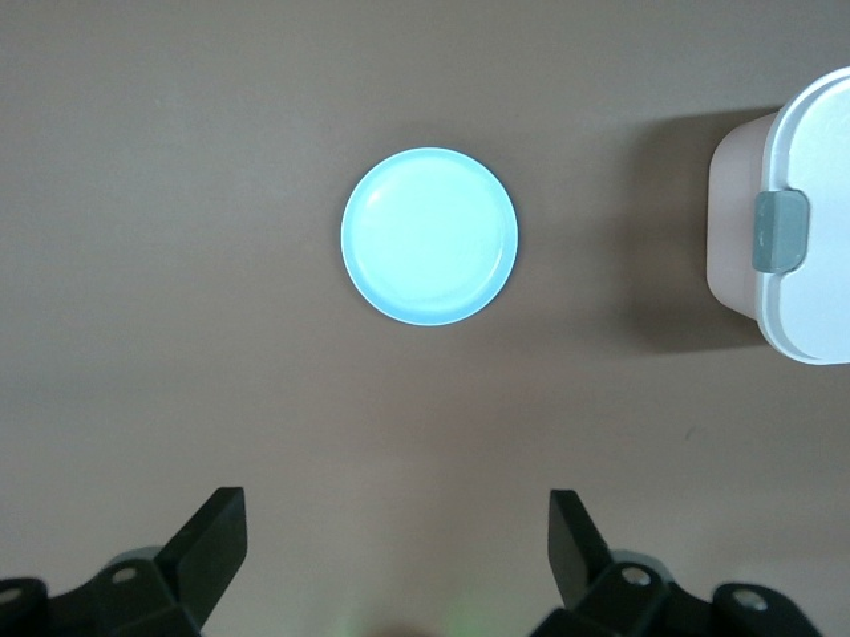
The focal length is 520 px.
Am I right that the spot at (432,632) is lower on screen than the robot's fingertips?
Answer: Yes.
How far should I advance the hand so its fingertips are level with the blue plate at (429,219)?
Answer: Close to 398 millimetres.
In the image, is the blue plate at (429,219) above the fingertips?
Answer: Yes.
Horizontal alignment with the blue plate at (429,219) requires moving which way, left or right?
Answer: I'd say right.
